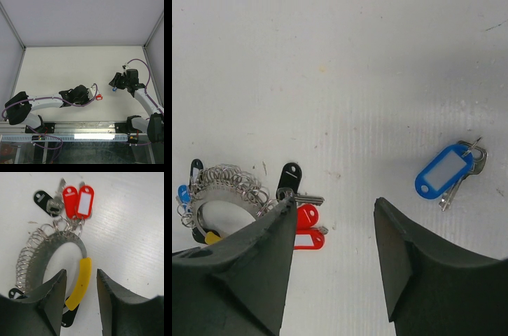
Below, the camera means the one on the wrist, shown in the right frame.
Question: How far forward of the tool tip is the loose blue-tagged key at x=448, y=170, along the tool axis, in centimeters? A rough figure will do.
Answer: Looks like 4 cm.

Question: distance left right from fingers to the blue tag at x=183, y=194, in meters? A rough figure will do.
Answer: Approximately 0.21 m left.

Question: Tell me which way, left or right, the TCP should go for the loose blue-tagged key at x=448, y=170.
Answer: Right.

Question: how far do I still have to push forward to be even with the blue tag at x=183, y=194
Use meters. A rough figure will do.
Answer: 0.13 m in the pointing direction.

